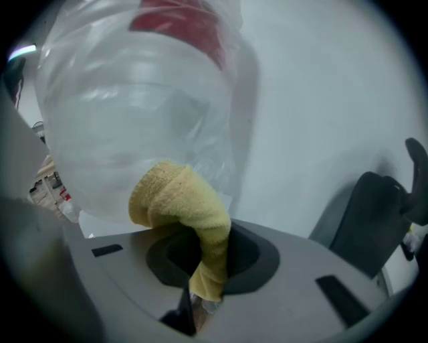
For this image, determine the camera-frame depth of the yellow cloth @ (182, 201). 7.2 cm.
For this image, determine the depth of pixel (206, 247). 7.8 cm.
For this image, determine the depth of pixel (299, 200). 20.3 cm.
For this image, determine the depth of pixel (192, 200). 7.3 cm.
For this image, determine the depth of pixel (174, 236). 6.3 cm.
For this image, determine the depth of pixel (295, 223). 22.4 cm.
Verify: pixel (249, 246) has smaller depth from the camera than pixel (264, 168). Yes.
